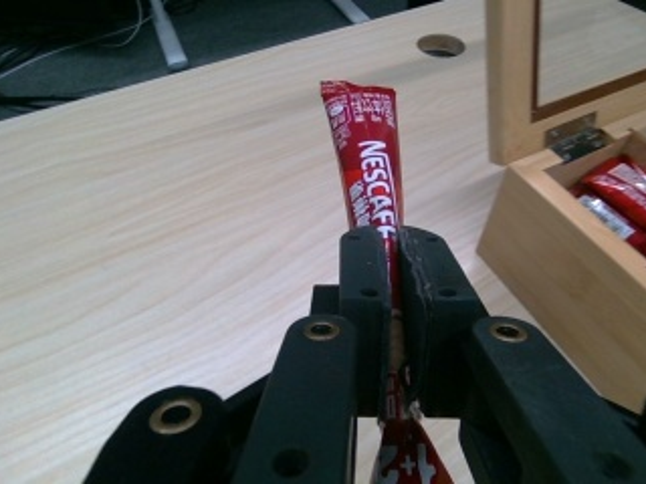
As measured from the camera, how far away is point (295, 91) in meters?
0.400

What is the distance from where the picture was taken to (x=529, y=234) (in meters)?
0.221

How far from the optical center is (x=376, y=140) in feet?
0.425

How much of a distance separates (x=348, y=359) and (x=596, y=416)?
3.3cm

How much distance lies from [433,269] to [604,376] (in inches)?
7.11

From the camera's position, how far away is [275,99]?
0.392 meters

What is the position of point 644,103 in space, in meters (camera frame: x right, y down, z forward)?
(0.187, -0.080, 0.240)

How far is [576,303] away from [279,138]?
0.811ft

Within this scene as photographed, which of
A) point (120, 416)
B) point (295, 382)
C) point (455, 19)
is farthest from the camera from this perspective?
point (455, 19)

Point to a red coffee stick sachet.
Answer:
(362, 152)

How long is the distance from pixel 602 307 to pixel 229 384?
187 millimetres

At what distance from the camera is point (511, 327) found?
0.071 m

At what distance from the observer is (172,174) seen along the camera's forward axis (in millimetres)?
335

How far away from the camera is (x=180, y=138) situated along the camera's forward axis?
36.3cm

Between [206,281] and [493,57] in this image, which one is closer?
[493,57]

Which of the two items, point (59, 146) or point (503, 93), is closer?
point (503, 93)

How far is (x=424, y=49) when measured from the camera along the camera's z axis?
1.441 ft

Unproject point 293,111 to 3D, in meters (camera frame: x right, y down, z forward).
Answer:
(-0.025, -0.113, 0.379)
